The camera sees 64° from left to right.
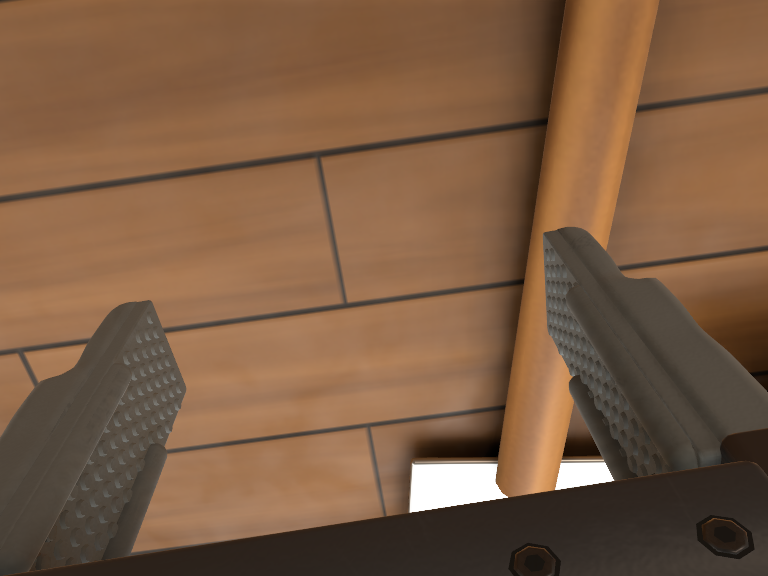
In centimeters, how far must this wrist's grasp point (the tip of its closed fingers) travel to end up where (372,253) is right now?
7.6

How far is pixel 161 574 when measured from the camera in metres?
0.064

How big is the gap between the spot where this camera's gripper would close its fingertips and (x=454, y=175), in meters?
0.083

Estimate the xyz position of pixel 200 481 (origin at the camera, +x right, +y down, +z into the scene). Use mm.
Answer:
(-83, 87, 276)

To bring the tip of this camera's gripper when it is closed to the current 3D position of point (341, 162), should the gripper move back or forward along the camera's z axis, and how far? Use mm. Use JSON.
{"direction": "forward", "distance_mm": 57}

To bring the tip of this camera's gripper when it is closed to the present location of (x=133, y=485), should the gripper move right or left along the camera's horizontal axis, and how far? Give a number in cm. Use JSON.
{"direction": "left", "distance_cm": 4.4}

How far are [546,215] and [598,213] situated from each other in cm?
1.6

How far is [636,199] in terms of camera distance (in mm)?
221

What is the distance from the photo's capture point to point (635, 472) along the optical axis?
4.14 inches

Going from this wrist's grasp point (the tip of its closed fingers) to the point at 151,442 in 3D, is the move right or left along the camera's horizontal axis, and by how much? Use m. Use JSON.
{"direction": "left", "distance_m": 0.044}

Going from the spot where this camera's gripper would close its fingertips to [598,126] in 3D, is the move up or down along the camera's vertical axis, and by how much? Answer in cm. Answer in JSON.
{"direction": "up", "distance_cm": 5.5}

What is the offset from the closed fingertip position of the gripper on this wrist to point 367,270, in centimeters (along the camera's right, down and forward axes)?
(0.1, -1.3, 7.7)

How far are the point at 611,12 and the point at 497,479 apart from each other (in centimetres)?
18.5

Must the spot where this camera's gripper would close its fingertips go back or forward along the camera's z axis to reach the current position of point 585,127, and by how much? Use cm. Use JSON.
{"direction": "forward", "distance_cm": 3.0}

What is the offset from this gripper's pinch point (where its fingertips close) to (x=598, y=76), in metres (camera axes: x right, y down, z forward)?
(0.069, -0.068, 0.023)

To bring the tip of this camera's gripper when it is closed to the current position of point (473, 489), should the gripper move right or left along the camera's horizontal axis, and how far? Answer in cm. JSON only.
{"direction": "right", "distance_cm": 4.7}

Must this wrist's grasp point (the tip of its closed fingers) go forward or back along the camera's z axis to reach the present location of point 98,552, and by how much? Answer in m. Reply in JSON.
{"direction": "back", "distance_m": 0.045}

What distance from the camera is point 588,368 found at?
0.122 meters

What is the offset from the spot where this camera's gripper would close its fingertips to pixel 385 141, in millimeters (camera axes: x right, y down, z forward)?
(8, -56, 54)
